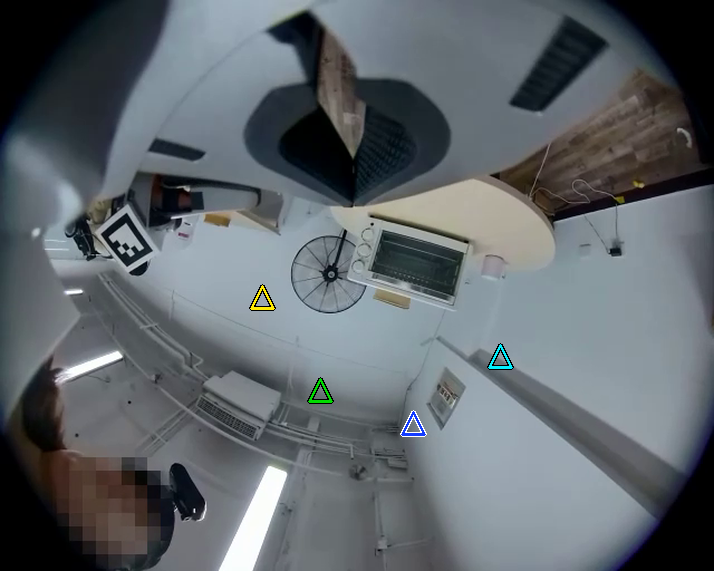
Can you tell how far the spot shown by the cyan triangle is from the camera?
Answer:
1.11 m
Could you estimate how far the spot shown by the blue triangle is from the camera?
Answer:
1.82 m
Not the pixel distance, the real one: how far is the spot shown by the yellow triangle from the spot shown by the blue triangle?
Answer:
2.69 m
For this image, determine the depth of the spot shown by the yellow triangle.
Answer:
2.17 m
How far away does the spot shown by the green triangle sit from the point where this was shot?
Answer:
2.23 m
